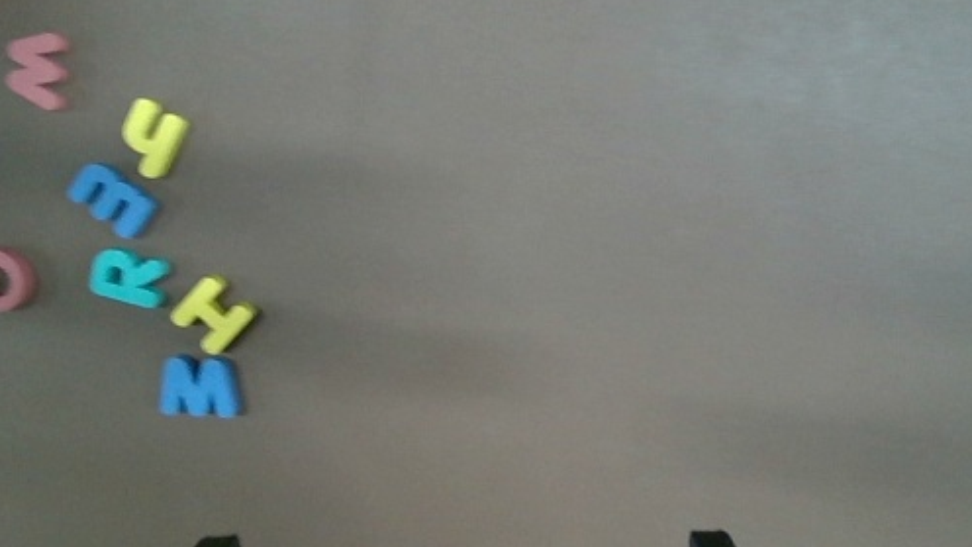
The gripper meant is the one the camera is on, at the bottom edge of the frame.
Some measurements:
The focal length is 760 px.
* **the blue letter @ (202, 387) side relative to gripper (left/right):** left
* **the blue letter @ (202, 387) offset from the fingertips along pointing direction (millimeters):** 218
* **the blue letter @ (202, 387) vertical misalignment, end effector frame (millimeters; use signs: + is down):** 26
